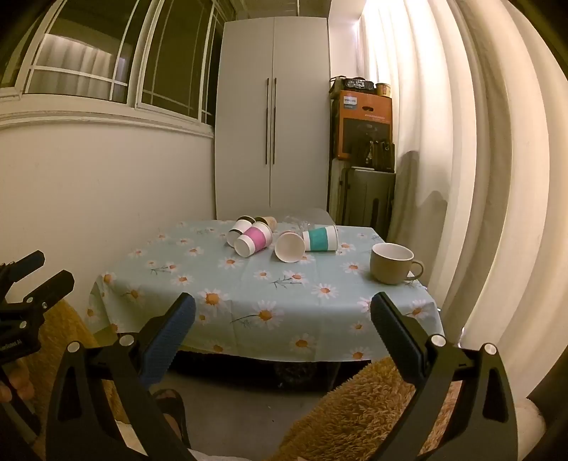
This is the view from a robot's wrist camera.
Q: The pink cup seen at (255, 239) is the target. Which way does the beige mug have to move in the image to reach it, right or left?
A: left
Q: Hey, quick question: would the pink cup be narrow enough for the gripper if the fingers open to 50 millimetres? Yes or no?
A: no
